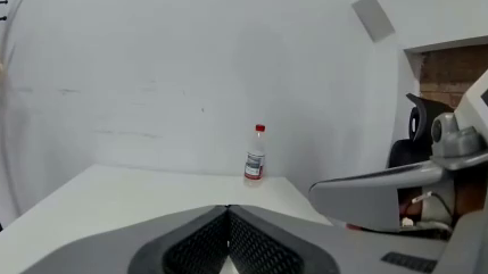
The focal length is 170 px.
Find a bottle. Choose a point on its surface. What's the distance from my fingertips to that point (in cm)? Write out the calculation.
Where the fingertips would meet: pixel (238, 194), depth ~ 11.0 cm
Bottle: pixel (255, 156), depth ~ 58.5 cm
Ahead = object depth - fingertip depth = 58.5 - 11.0 = 47.5 cm
Right of the fingertips ~ 9.0 cm
Down from the fingertips ~ 8.9 cm
Straight-line distance = sqrt(ahead**2 + right**2 + down**2) = sqrt(47.5**2 + 9.0**2 + 8.9**2) = 49.2 cm
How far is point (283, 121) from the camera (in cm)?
70.7
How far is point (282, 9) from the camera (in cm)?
66.6
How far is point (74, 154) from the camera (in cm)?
60.6
